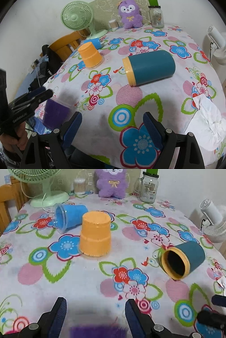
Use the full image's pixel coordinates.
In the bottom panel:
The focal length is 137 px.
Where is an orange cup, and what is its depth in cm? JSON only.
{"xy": [95, 237], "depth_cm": 24.4}
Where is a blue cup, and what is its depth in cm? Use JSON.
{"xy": [69, 216], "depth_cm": 31.0}
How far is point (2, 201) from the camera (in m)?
0.524
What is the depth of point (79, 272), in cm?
25.3
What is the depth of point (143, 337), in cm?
7.1
